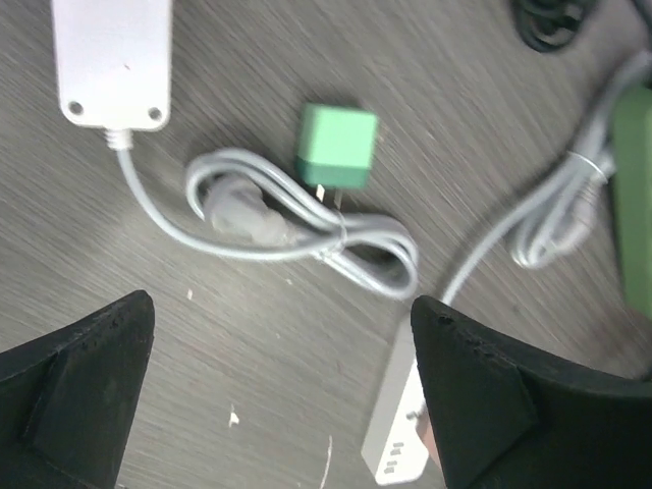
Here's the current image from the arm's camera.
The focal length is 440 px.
Would nudging the camera rightward bring the white socket block at (112, 61) closer to the middle of the view?
=> no
Which edge of the image, left or right, is the white socket block at (112, 61) closer to than the gripper is?
=> left
